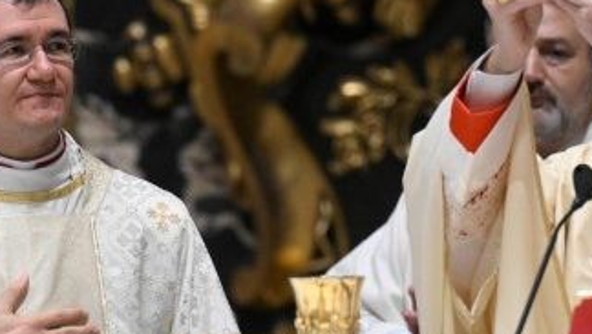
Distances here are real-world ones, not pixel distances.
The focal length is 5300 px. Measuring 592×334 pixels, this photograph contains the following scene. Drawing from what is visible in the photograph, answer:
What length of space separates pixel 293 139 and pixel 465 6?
601 mm

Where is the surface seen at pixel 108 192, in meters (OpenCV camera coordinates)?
(-0.35, 0.05, 9.99)

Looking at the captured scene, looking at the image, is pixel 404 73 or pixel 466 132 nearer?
pixel 466 132

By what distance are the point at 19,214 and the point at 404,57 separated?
191 inches

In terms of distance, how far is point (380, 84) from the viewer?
1456 cm

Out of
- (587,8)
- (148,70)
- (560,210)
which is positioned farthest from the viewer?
(148,70)

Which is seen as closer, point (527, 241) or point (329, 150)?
point (527, 241)

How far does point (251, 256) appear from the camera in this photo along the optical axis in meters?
14.4

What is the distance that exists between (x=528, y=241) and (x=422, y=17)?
653 cm

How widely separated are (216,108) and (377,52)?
54 cm

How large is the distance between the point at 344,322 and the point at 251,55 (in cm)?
766

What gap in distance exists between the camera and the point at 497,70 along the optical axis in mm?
7933

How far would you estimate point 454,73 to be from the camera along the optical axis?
1445 cm

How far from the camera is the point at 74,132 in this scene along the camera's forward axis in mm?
14327

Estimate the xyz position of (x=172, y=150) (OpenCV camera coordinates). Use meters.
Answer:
(-0.34, -0.04, 14.47)

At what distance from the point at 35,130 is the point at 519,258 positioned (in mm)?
1893

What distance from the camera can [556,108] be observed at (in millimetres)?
11161

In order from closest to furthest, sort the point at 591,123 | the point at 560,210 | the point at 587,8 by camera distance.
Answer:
the point at 587,8, the point at 560,210, the point at 591,123

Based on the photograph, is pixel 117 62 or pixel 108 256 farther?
pixel 117 62

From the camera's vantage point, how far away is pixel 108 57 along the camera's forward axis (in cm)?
1437

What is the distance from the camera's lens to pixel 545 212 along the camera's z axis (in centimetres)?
818

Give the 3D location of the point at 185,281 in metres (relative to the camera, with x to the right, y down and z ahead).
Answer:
(-0.21, 0.21, 9.85)

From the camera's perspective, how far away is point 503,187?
8.07 metres
